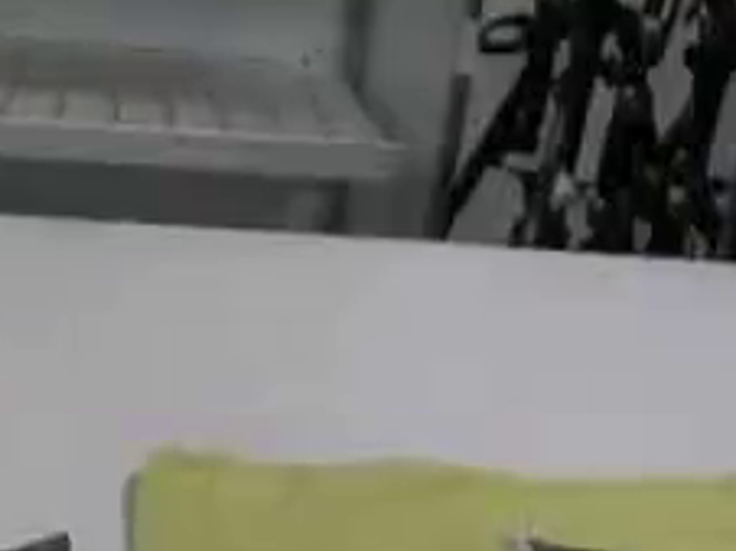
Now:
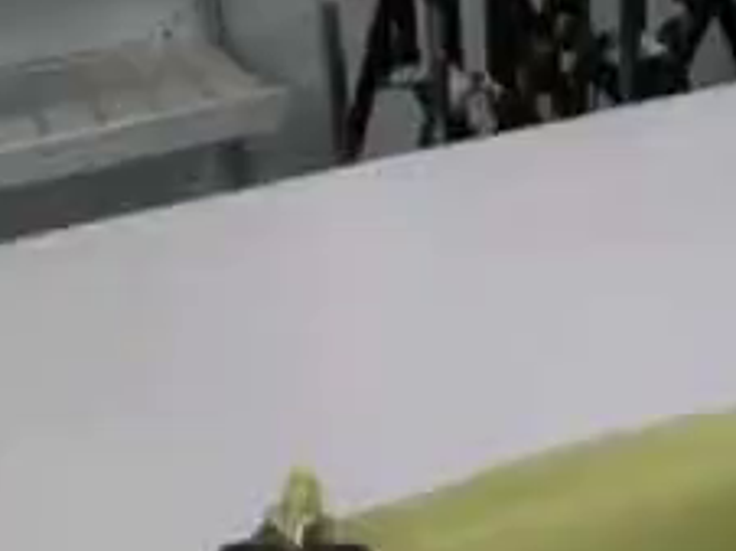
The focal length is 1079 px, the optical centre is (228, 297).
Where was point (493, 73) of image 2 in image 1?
[599, 185]
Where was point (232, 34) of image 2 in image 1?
[367, 79]
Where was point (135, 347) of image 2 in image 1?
[191, 340]
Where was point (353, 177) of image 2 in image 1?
[428, 248]
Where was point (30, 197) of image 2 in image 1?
[137, 175]
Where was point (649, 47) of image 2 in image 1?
out of view
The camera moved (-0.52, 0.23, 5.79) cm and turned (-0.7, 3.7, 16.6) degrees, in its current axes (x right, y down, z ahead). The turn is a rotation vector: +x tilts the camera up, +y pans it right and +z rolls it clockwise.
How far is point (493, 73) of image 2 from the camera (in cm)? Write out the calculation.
In image 1: (599, 185)
Lens distortion: small
Without the rotation = (599, 185) rotated by (0.7, -3.7, -16.6) degrees = (476, 84)
Parallax in x = 476 − 493 = -17 px
Pixels from centre = 476 − 228 = 248 px
Depth = (focal length × move right − pixels from centre × move ahead) ÷ parallax = (1079 × (-0.52) − 248 × 5.79) ÷ (-17) = (-561.08 − 1435.92) ÷ (-17) = -1997 ÷ (-17) = 117.5 cm
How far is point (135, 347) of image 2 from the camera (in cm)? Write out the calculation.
In image 1: (191, 340)
Lens distortion: small
Without the rotation = (191, 340) rotated by (0.7, -3.7, -16.6) degrees = (134, 346)
Parallax in x = 134 − 135 = -1 px, too small to triangulate
Depth by eye ≈ 45.4 cm
